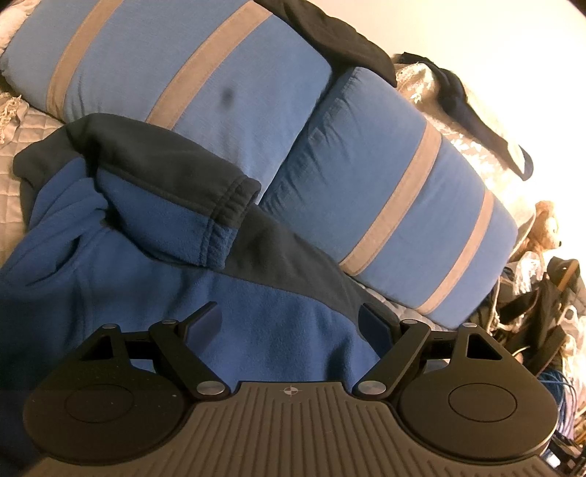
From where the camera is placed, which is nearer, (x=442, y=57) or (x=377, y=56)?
(x=377, y=56)

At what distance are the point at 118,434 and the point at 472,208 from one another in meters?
0.58

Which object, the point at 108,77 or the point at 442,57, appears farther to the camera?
the point at 442,57

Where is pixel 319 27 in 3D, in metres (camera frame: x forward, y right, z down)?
(0.347, 0.049, -0.371)

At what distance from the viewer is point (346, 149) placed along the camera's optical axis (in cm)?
37.5

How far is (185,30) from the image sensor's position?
258 millimetres

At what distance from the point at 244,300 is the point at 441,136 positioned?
0.44 metres

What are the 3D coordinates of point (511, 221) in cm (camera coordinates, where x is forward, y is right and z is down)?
(50.1, 53.9, -6.3)

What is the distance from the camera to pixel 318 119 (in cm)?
37.4

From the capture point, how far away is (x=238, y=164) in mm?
349

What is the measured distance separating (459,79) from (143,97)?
596mm

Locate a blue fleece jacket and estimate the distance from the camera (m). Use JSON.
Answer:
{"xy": [154, 286], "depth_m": 0.203}

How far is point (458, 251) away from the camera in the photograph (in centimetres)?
46.3

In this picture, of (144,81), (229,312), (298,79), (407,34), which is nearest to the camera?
(229,312)

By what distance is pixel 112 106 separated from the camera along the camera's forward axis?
0.894 ft

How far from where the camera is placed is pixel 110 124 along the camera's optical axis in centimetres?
21.8

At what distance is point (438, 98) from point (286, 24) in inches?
13.54

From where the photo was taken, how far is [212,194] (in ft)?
0.72
